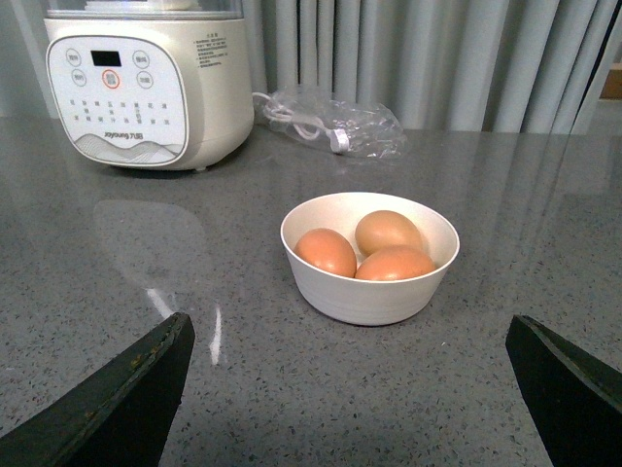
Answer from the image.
how far past the spot at <600, 402> is the spot at <246, 104>, depth-wise
[inches]
Answer: approx. 17.4 in
Compared with the spot at <224, 408>, is the spot at <368, 265> closer to the camera?
Answer: no
Based on this photo, what's the distance between the spot at <376, 444> and the spot at <224, 408>? [inches]
Answer: approx. 3.1 in
How far away from the viewer does the spot at <577, 379> sit? [inches]
Answer: approx. 3.0 in
what is distance of the spot at <261, 214> to the camera
[inches]
Answer: approx. 15.3 in
